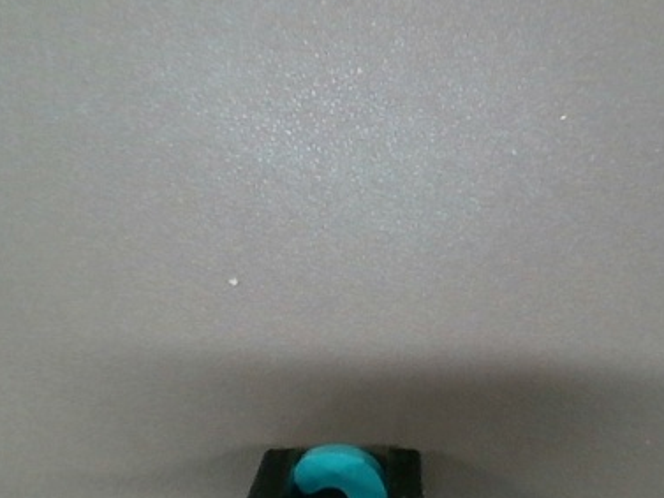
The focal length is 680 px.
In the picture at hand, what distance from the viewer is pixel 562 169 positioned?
0.15 m

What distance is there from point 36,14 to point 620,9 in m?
0.14

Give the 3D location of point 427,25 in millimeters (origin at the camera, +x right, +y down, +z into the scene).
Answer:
(22, -52, 157)

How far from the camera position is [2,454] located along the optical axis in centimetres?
16.8

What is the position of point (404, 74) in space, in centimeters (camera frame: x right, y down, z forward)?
(1.7, -4.1, 15.8)

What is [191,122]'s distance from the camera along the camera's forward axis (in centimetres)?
16.3

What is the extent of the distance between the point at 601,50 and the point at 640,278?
54 mm

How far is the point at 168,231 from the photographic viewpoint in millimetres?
164

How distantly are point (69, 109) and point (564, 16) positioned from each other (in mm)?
119

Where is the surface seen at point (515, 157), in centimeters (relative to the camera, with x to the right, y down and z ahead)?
(4.2, -2.1, 15.5)

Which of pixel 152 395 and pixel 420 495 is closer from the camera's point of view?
pixel 420 495

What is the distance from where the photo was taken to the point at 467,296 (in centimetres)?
15.6

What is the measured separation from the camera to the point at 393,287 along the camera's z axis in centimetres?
15.8

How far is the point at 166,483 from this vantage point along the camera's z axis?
163 mm

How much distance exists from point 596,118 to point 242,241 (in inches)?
3.43

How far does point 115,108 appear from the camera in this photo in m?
0.17

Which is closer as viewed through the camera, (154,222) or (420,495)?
(420,495)

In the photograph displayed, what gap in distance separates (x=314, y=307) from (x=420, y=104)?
0.05 meters

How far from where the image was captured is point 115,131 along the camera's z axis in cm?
16.5

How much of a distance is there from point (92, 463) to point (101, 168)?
70mm
